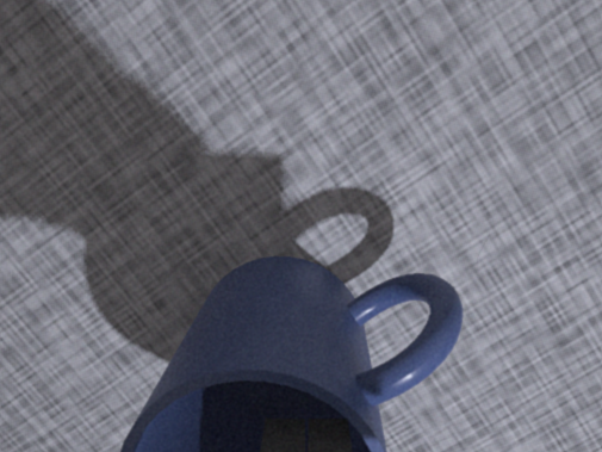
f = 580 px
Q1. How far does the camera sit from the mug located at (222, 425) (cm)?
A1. 22.7 cm

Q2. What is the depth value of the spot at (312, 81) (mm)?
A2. 228 mm

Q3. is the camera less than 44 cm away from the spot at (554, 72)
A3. yep

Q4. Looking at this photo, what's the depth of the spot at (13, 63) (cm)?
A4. 23.1 cm

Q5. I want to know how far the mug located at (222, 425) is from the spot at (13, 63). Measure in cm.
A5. 16.3 cm

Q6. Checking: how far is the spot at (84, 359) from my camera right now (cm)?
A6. 25.7 cm

